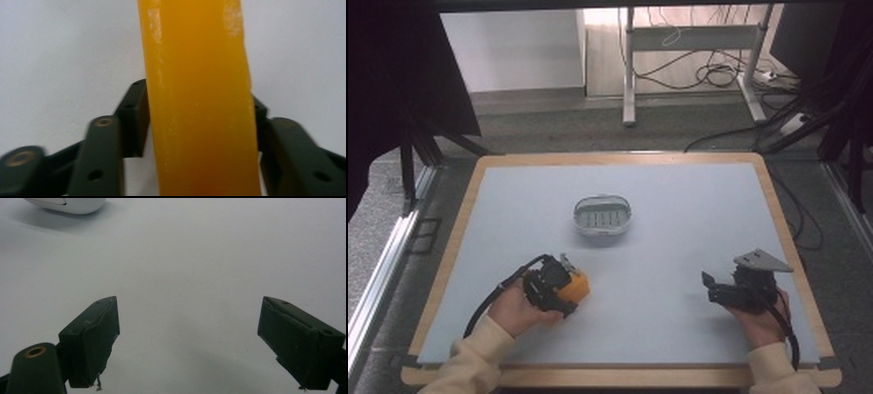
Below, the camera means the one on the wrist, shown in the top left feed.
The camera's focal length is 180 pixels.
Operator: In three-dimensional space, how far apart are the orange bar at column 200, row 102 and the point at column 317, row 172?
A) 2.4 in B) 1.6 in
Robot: B
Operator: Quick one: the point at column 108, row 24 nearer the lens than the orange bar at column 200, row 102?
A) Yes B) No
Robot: B
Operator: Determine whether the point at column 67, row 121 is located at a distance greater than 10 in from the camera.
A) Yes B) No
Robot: B
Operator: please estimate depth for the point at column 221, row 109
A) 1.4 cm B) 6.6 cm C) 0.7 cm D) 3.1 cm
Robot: B
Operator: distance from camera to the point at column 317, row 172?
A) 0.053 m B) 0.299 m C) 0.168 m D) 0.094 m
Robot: A
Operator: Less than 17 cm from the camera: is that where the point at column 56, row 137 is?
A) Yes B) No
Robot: A
